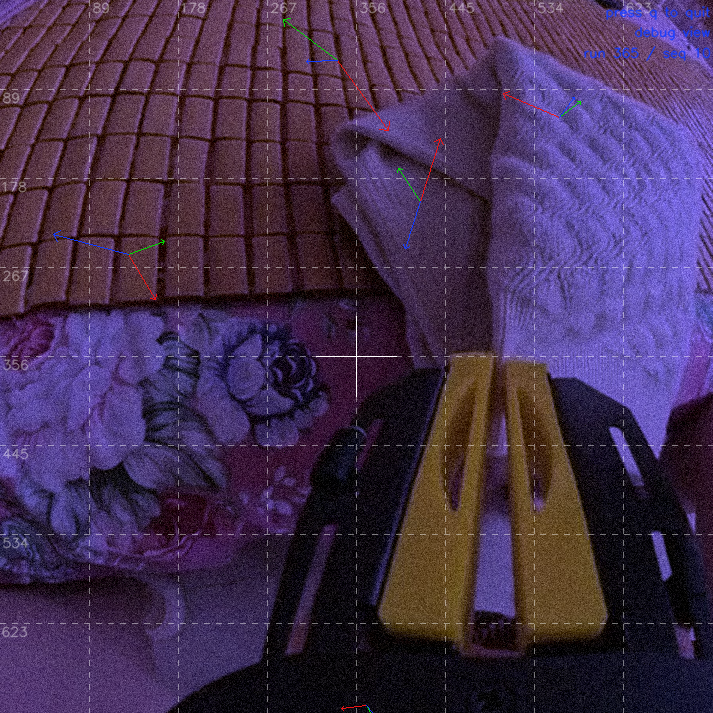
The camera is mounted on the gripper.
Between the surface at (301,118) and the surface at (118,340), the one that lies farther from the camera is the surface at (301,118).
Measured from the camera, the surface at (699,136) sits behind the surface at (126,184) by 43cm.
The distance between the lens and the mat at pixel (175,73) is 37cm.
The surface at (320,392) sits 30cm from the camera.
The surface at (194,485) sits 28cm from the camera.
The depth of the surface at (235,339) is 30cm.
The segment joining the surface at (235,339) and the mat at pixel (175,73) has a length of 28cm.
